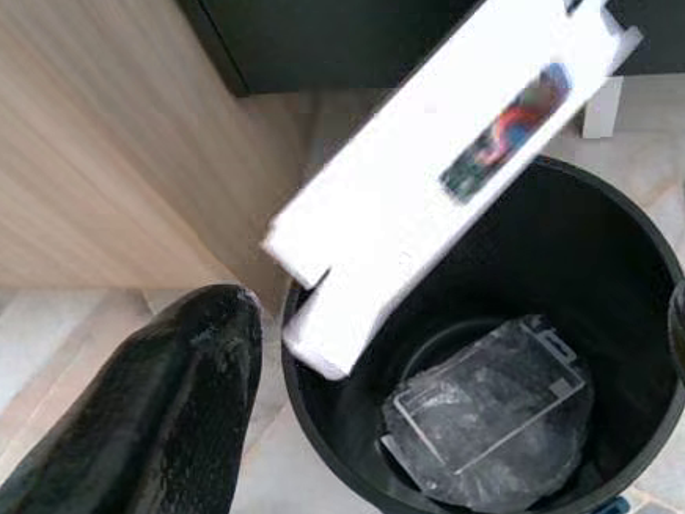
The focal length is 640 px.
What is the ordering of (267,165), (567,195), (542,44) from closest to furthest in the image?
(542,44) < (567,195) < (267,165)

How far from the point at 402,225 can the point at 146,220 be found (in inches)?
11.90

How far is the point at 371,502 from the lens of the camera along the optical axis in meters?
0.378

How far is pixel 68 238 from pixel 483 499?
50.4cm

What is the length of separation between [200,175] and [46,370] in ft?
1.309

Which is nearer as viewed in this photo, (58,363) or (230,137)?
(230,137)

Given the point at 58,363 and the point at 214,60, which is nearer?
the point at 214,60

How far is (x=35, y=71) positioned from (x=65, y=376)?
49.9 cm

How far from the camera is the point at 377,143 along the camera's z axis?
41.7cm

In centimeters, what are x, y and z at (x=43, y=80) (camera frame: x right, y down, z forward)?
(-19.5, -11.5, 43.6)

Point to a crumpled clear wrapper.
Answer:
(486, 412)

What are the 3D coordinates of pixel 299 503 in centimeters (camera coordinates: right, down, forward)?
(-4.7, 26.4, 67.6)

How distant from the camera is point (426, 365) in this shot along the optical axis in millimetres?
687

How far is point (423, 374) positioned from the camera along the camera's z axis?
0.669 metres

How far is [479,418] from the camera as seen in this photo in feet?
2.039

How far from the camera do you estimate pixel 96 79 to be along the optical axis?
478mm

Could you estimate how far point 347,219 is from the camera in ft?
1.386

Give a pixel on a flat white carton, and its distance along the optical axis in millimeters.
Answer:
(446, 165), 425 millimeters

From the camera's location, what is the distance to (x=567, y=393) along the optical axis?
62.1cm
